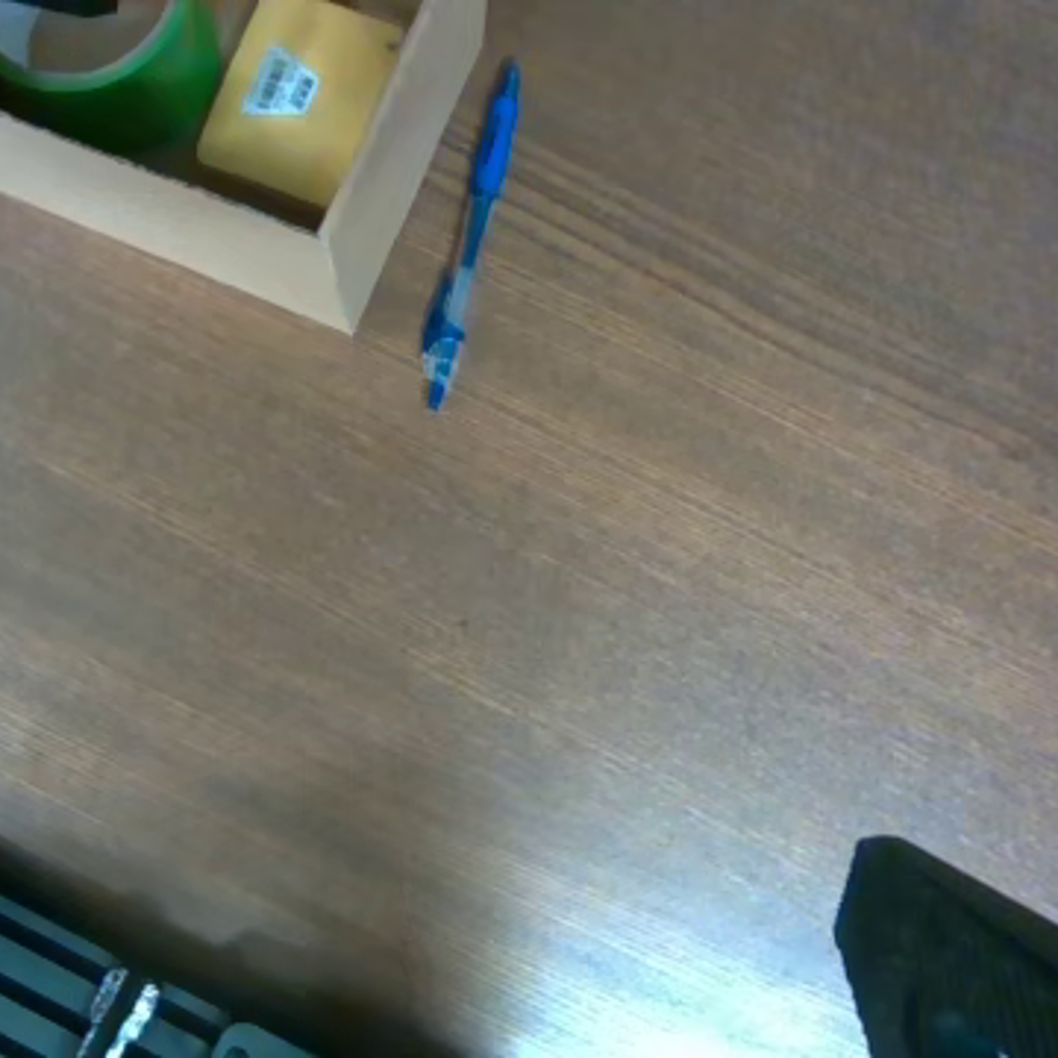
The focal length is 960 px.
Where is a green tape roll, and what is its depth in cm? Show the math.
Position in the image: (127, 104)
Edges: (1, 76), (218, 76)
Size in the image = 218 − 1 = 217 px
True size ≈ 8.4 cm
Depth = focal length × true size ÷ size in the image = 960 × 8.4 ÷ 217 = 37.2 cm
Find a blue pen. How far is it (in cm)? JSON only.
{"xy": [501, 121], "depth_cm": 38.4}
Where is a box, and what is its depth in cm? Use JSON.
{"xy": [160, 204], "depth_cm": 31.7}
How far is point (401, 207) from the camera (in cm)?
37.3
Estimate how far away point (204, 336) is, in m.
0.39
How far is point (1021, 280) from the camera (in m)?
0.38
